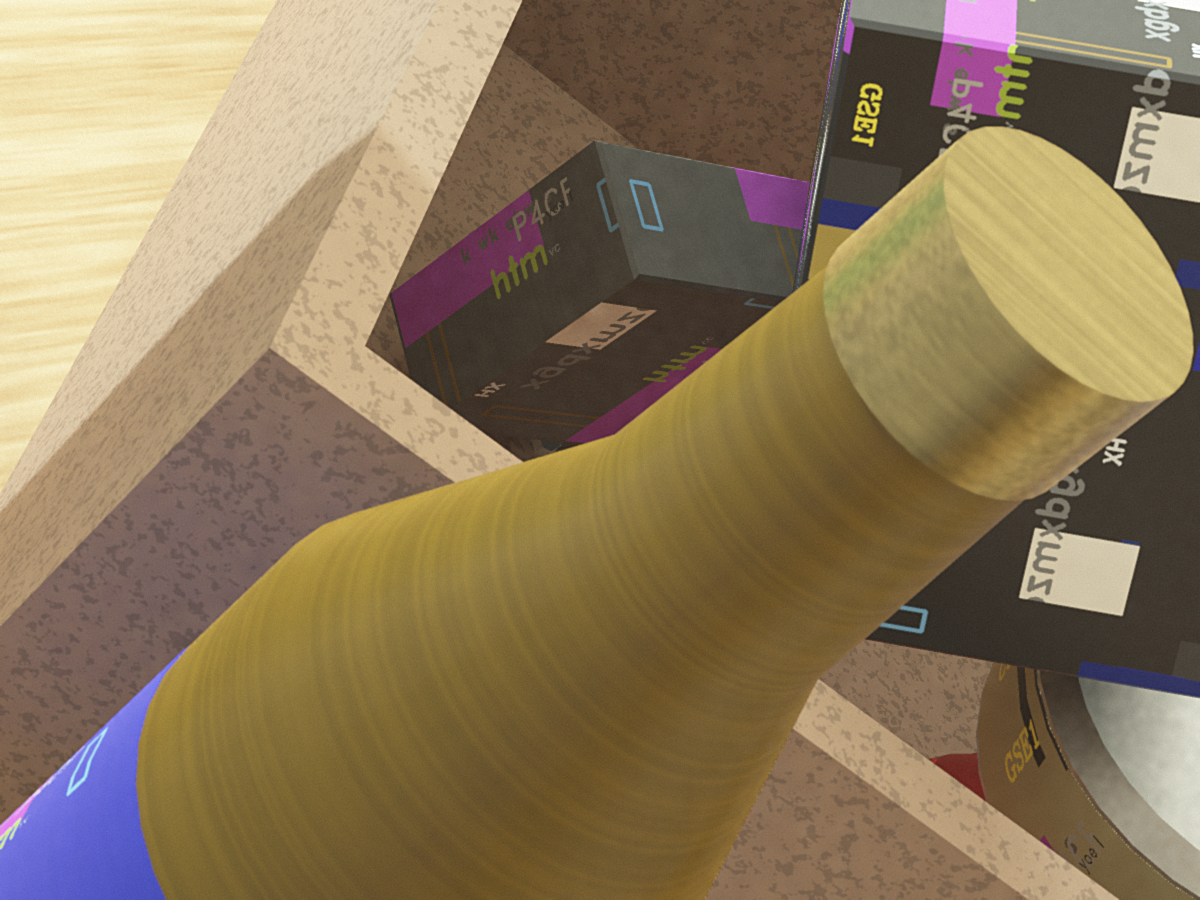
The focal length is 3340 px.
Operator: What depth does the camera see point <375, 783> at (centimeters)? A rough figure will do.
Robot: 33 cm
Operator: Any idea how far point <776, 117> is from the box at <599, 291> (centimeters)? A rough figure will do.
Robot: 13 cm
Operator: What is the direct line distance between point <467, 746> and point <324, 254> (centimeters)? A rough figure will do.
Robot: 10 cm
